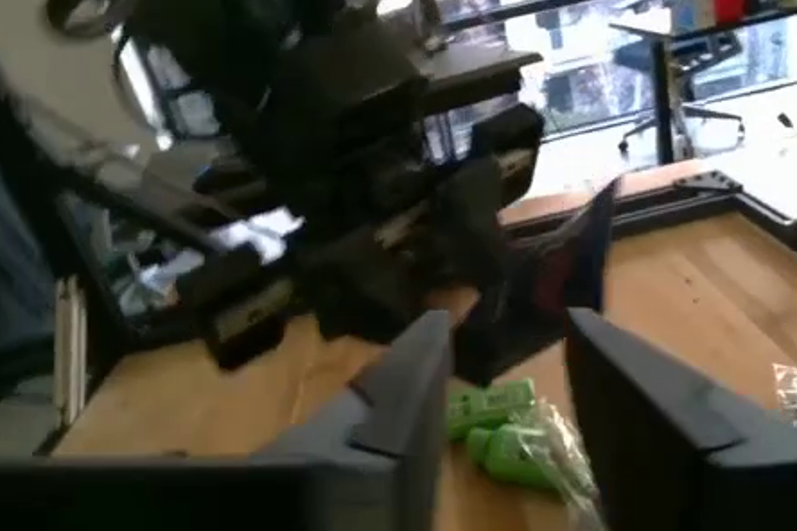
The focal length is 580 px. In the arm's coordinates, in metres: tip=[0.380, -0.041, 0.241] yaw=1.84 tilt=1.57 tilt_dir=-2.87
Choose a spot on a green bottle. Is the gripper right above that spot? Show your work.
Green bottle: pixel (498, 447)
Where the gripper would land: below the picture
Error right in the picture ~ -0.033 m
Error up in the picture ~ 0.215 m
Picture right, in the arm's axes = (cos(yaw), sin(yaw)) = (cos(1.84), sin(1.84)) = (-0.266, 0.964)
Picture up, in the arm's axes = (-sin(yaw), cos(yaw)) = (-0.964, -0.266)
Move = error right * picture right + error up * picture up = -0.033 * (-0.266, 0.964) + 0.215 * (-0.964, -0.266) = (-0.198, -0.089) m
Target = tip + move = (0.380, -0.041) + (-0.198, -0.089) = (0.182, -0.130) m
Length of the move = sqrt((-0.198)**2 + (-0.089)**2) = 0.217 m
Lined up (within 0.02 m)? 0.217 >= 0.02, so no
